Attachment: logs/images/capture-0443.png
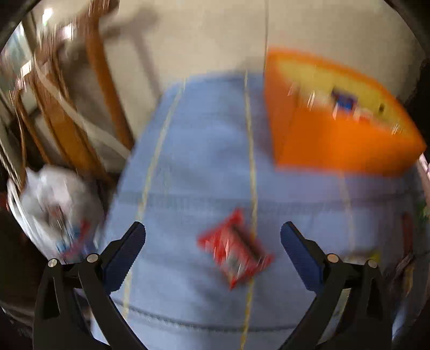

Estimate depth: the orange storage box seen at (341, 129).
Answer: Approximately 13.5 centimeters.
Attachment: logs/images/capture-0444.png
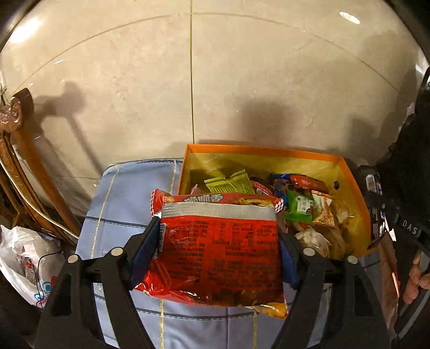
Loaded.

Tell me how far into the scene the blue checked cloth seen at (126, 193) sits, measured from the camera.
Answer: Approximately 34.8 centimeters.
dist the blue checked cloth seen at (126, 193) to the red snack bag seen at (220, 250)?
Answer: Approximately 33.0 centimeters.
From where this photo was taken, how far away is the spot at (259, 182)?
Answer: Approximately 29.4 centimeters.
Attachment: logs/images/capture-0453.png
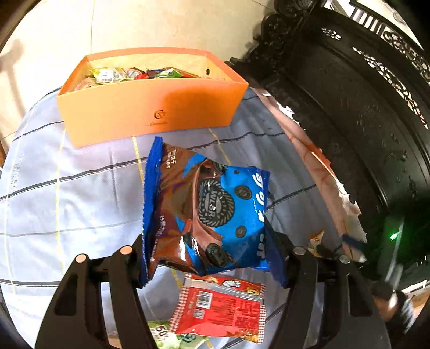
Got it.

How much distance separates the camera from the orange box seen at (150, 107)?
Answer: Approximately 23.8 centimeters.
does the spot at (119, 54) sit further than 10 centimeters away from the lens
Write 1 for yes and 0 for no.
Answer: 1
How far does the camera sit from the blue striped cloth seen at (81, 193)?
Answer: Approximately 19.1 centimeters.
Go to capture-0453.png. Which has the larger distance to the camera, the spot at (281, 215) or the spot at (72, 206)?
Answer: The spot at (281, 215).
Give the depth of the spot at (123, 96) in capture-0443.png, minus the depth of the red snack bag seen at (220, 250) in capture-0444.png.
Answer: 33.4 centimeters.
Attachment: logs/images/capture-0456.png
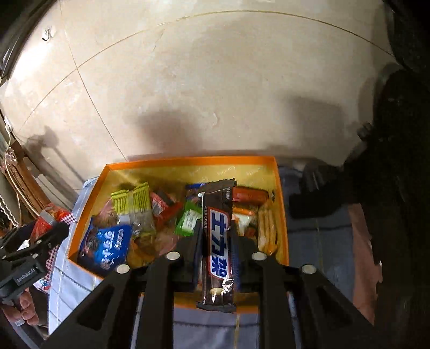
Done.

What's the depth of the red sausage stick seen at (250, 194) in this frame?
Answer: Approximately 26.8 centimeters.
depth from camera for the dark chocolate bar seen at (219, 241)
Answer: Approximately 10.0 centimeters.
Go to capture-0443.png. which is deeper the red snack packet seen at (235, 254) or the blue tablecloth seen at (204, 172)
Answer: The blue tablecloth.
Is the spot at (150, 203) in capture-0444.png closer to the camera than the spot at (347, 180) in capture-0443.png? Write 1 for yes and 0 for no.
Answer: 0
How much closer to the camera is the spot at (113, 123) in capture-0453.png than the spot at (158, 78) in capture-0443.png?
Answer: 14.6 centimeters.
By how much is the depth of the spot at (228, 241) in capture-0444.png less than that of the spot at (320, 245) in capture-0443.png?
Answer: 6.8 centimeters.
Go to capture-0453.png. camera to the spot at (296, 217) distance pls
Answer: Approximately 28.6 centimeters.
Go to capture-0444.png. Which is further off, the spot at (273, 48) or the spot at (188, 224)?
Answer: The spot at (273, 48).
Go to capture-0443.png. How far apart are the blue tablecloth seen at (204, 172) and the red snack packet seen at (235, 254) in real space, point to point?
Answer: Approximately 11.7 centimeters.
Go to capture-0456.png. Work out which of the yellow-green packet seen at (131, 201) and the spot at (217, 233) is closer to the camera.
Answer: The spot at (217, 233).
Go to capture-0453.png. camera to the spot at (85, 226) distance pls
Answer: Approximately 17.0 centimeters.
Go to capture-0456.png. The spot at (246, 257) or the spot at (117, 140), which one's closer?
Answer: The spot at (246, 257).
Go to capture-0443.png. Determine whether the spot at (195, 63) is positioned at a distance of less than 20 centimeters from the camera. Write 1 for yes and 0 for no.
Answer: 0
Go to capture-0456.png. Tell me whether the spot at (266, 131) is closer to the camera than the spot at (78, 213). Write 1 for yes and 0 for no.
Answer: 1
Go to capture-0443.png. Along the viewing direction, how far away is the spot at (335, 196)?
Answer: Approximately 18.9 centimeters.
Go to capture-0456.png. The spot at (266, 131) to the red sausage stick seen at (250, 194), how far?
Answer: Approximately 12.7 centimeters.
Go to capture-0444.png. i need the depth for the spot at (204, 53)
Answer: Approximately 17.8 centimeters.
